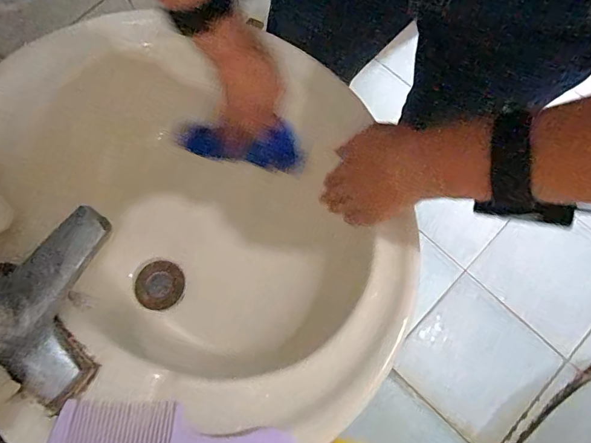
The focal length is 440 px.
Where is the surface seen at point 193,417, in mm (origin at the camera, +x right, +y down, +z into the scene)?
(-82, 155, 357)

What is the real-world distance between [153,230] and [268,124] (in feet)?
0.634

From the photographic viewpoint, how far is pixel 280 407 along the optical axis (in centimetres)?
35.6

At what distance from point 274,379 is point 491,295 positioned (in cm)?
89.4

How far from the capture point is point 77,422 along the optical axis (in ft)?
1.152

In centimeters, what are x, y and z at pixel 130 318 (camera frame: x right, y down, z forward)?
(-19.2, 11.1, 51.8)

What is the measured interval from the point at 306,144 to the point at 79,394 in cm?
33.2

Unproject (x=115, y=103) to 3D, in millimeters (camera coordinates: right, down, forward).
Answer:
(-209, -138, 510)

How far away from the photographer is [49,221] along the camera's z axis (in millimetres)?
491

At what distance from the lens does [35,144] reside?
1.538 ft

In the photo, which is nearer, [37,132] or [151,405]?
[151,405]

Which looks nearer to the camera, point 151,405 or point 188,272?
point 151,405

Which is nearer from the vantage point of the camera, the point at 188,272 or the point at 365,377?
the point at 365,377

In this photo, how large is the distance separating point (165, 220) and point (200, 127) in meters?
0.124

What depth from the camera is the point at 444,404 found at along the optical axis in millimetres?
1033

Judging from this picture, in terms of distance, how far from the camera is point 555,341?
1.069 m

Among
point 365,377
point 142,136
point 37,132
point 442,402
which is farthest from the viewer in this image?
point 442,402

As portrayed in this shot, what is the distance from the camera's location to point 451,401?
3.398 ft

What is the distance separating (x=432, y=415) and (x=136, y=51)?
963mm

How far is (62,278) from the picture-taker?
33.7 cm

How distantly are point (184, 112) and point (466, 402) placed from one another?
2.999 ft

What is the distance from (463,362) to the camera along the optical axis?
1.066 metres

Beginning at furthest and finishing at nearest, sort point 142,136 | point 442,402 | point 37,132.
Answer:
point 442,402 → point 142,136 → point 37,132
